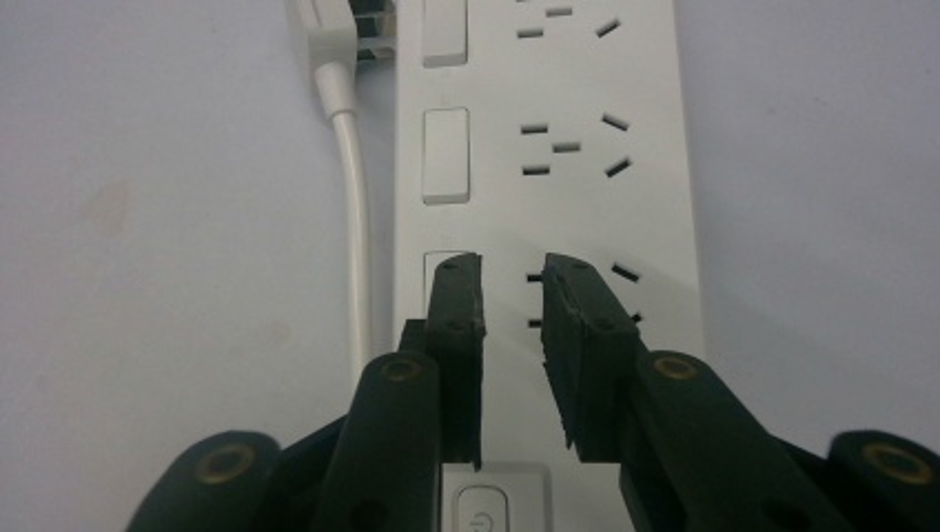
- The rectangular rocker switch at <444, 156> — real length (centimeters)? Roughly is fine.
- 3 centimeters
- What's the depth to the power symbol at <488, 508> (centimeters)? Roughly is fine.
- 13 centimeters
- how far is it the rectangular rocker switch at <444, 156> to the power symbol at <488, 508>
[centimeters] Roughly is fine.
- 10 centimeters
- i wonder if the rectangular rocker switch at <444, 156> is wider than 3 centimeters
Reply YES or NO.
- NO
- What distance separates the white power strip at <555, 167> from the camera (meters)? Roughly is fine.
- 0.14 meters
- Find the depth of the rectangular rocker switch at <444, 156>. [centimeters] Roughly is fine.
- 15 centimeters
